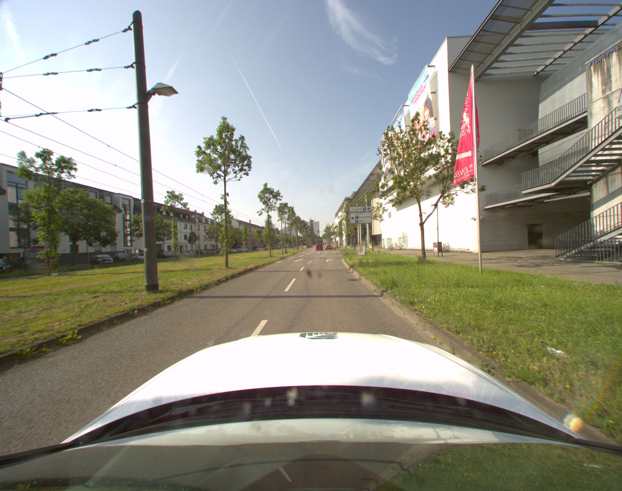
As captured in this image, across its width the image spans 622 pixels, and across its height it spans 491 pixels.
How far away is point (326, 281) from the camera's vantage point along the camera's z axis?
31.5 ft

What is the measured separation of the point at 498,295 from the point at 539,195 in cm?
1649

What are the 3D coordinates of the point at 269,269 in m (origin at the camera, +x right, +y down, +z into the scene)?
(-2.93, 1.60, 14.88)

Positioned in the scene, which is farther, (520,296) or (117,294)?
(117,294)

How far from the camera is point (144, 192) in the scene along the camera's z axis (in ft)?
23.0

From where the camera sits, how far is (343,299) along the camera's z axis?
6557 millimetres

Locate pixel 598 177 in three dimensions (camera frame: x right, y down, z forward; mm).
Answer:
(14958, -3489, 12292)

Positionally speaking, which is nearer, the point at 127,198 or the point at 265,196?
the point at 265,196

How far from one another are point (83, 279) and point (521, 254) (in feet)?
90.4

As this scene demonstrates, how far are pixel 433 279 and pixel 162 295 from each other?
8.05 m

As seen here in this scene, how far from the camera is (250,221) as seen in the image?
5927 cm

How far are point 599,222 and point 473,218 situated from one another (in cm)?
959

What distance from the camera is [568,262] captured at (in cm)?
1146

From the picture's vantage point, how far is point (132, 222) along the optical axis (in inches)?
1535

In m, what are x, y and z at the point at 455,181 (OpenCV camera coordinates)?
(6.17, -2.74, 10.24)

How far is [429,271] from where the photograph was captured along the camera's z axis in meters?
8.35

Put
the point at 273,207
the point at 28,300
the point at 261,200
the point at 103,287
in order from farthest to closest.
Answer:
the point at 273,207
the point at 261,200
the point at 103,287
the point at 28,300

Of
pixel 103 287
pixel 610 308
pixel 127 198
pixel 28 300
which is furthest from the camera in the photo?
pixel 127 198

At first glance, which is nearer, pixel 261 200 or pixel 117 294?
pixel 117 294

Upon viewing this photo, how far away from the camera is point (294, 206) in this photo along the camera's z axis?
38.8 meters

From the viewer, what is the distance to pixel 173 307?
5.95m

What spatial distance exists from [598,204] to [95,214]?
4172 cm

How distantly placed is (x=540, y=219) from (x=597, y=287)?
20.9 metres
